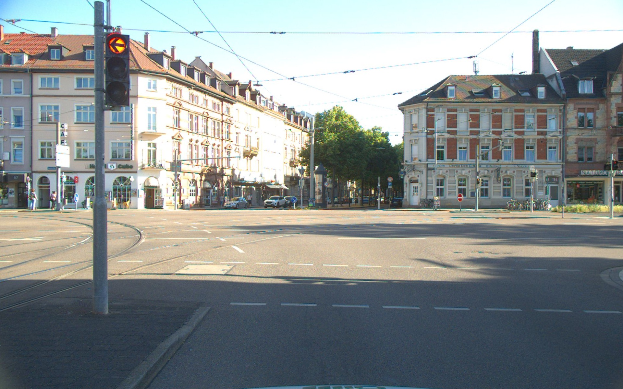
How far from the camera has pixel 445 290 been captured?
328 inches

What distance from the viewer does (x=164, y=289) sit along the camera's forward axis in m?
7.65

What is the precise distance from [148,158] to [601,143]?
5020cm

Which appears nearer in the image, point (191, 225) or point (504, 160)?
point (191, 225)

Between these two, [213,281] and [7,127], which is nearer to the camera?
[213,281]

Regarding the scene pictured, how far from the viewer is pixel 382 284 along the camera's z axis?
28.1ft

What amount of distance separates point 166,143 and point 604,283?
5508cm

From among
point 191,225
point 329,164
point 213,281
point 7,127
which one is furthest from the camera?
point 329,164

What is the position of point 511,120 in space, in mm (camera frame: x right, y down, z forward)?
(21667, -7558, 58266)

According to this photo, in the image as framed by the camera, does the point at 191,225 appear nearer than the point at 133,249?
No

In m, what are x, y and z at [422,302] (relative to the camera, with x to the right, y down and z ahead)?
(1.48, 1.48, 7.31)

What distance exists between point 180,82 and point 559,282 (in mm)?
57910

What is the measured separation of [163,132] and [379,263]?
169 ft

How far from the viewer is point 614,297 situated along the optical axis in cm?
802

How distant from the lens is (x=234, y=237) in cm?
1681

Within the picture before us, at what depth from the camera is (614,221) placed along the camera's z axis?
2588cm

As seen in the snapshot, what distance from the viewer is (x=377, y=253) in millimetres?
12907

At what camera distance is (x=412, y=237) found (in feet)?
57.0

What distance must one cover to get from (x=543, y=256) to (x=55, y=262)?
36.2 ft

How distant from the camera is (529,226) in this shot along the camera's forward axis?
22621mm

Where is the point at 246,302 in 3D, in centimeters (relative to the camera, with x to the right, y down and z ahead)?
(-97, 145, 720)

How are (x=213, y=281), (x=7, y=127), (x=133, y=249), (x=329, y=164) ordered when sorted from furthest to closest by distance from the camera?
(x=329, y=164) > (x=7, y=127) > (x=133, y=249) > (x=213, y=281)

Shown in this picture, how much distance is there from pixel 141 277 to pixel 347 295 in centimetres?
348
